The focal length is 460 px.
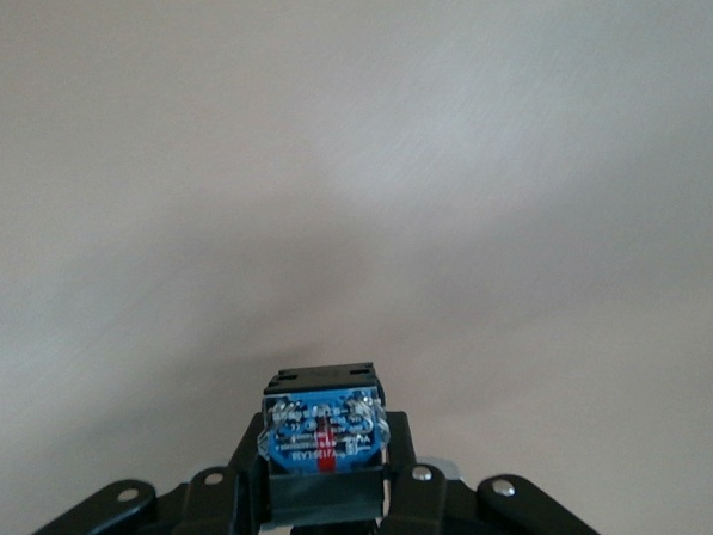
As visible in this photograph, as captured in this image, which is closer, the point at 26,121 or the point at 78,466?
the point at 26,121

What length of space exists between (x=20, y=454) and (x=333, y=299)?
0.173 meters

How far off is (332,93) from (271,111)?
0.094 feet

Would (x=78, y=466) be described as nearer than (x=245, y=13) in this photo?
No

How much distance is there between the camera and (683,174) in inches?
8.51

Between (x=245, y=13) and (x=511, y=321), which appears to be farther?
(x=511, y=321)

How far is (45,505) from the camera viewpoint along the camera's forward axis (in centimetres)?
23.0

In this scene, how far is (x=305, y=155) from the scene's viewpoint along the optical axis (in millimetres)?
211

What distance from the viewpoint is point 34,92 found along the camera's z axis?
20.4cm

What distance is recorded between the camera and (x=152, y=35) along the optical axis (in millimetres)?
203

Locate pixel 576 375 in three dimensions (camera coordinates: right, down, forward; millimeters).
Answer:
(110, 54, 229)

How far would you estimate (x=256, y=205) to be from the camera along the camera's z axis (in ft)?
0.700

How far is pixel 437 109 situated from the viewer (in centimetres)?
20.9

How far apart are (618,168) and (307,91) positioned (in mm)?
149

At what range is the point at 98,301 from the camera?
0.217 metres

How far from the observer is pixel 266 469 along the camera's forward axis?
139 millimetres

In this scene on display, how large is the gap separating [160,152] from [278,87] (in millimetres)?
61

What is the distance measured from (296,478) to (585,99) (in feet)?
0.658

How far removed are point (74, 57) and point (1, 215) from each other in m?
0.079

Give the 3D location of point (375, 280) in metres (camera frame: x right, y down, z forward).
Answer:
(0.009, 0.006, 0.219)

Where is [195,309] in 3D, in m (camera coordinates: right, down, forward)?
(-0.076, 0.020, 0.219)
